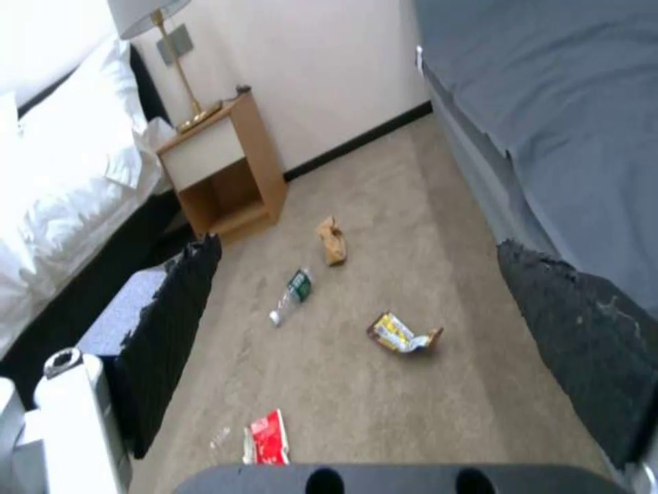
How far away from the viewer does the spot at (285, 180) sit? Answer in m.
1.875 metres
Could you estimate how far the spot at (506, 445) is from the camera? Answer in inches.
21.8 inches
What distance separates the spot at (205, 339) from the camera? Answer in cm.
114.6 centimetres
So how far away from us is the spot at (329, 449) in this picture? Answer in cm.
67.9 centimetres
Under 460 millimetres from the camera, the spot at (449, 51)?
Nope
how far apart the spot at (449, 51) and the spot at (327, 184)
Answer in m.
0.729 metres
